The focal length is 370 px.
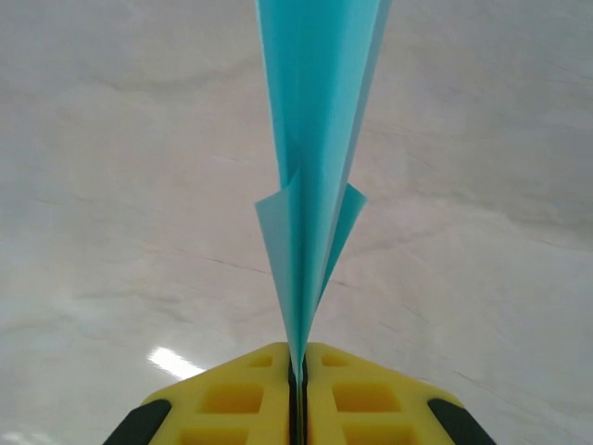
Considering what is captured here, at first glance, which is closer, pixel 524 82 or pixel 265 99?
pixel 524 82

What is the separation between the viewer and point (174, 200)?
297 millimetres

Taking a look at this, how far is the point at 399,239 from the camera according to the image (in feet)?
0.815

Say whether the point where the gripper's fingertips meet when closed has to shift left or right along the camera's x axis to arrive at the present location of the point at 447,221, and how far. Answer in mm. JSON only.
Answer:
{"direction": "right", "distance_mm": 102}

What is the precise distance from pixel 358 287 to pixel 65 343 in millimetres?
254

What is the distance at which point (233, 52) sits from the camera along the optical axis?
298 mm

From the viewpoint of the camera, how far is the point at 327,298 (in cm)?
25.7

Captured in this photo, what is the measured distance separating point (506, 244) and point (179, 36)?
0.305 metres

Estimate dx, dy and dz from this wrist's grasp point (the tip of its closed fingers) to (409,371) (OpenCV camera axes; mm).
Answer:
(75, 62, 145)

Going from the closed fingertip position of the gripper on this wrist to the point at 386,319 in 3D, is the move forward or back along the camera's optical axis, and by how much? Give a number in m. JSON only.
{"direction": "forward", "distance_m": 0.152}

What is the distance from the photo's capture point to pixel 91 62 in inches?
13.25

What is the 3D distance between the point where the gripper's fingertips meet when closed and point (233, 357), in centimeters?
19.4

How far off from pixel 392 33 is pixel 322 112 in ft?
0.719

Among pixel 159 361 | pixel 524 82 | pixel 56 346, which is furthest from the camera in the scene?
pixel 56 346

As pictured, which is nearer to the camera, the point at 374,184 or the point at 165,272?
the point at 374,184

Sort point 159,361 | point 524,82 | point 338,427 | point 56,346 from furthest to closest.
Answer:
point 56,346 → point 159,361 → point 524,82 → point 338,427

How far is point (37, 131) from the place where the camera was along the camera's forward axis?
1.130ft

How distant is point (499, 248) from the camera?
23.2 cm

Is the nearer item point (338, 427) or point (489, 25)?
point (338, 427)

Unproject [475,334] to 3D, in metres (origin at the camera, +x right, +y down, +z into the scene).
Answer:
(0.117, 0.070, 0.230)

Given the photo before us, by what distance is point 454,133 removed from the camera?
0.809 feet

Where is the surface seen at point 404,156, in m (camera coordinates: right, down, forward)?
(0.078, -0.047, 0.254)

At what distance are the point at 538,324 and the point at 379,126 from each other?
16.4 centimetres

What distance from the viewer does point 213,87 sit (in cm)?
29.9

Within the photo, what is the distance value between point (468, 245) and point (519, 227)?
0.032m

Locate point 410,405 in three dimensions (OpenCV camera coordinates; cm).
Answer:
(2.0, 3.0, 6.0)

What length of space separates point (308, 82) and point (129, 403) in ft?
0.986
